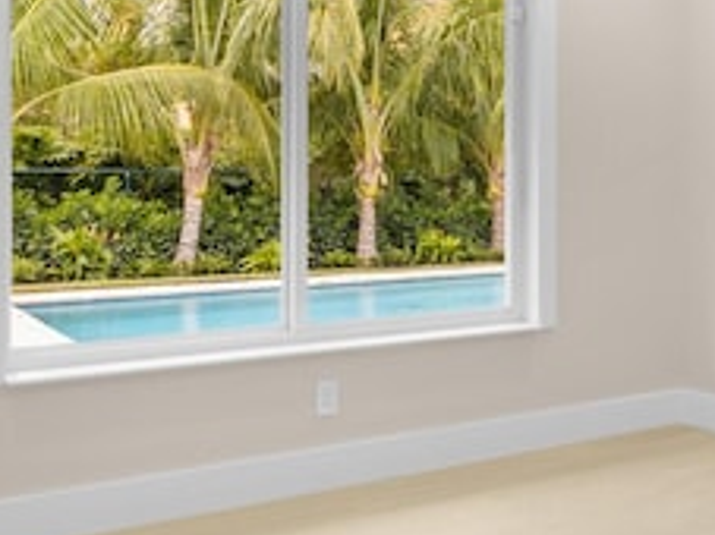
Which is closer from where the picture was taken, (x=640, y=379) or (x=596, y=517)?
(x=596, y=517)

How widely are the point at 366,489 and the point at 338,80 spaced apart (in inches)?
60.0

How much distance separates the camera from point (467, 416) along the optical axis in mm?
4246

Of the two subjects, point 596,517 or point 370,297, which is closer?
point 596,517

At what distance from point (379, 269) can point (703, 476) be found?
4.85ft

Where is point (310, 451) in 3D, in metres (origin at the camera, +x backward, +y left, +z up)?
(-3.97, 0.15, -0.65)

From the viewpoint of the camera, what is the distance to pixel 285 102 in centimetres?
404

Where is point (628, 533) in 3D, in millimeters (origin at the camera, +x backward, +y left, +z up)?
(-3291, -841, -834)

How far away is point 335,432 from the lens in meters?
4.03

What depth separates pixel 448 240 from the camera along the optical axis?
4.44m

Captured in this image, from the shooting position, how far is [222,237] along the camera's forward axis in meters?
4.02

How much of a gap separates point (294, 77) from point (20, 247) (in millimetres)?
1071

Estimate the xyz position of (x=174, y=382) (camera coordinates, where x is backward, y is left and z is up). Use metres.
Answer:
(-3.80, 0.57, -0.38)

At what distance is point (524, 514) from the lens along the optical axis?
3.55 meters

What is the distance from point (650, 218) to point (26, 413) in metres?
2.56

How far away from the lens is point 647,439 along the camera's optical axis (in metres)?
4.44

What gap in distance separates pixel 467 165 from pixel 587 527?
168 cm

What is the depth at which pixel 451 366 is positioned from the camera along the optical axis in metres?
4.22

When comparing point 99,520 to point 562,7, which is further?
point 562,7

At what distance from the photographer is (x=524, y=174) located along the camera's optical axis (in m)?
4.43

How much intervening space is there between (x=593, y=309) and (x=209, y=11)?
1.93 metres
